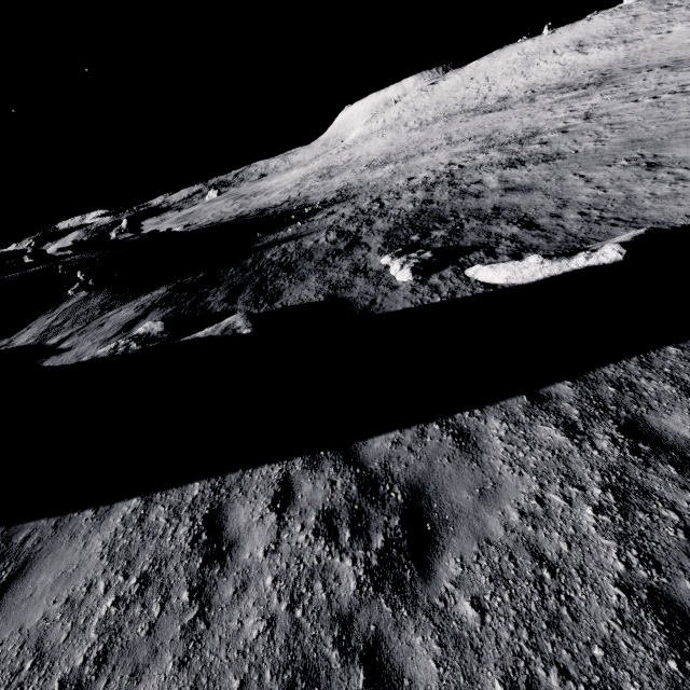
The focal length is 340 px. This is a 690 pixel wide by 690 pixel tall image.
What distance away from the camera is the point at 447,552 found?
152 inches

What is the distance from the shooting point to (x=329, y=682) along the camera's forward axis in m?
3.20

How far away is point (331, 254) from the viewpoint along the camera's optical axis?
578 inches

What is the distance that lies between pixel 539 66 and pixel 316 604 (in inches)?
2633

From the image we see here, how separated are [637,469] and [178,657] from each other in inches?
219

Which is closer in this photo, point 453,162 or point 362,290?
point 362,290

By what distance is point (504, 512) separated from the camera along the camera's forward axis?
4055mm

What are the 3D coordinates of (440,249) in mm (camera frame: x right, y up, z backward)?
(3234, 3234, -11695)

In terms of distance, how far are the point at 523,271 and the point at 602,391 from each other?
13.7ft

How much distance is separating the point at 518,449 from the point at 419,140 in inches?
1869

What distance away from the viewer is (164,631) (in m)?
3.90

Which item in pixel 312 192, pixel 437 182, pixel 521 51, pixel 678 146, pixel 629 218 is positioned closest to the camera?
pixel 629 218

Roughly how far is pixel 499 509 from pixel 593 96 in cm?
3640

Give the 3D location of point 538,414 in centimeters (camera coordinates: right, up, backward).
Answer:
(284, -102, -507)

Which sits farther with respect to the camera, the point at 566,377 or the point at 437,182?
the point at 437,182

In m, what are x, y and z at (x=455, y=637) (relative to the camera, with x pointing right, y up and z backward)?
(1.04, -2.75, -3.24)

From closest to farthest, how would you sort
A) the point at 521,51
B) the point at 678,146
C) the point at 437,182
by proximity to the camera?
the point at 678,146, the point at 437,182, the point at 521,51

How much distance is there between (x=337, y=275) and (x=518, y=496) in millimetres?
9384

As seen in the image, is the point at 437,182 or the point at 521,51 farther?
the point at 521,51

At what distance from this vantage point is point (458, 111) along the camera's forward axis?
158ft

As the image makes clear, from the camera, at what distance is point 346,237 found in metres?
16.3

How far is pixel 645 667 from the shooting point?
2.79 m

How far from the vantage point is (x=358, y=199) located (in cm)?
2411
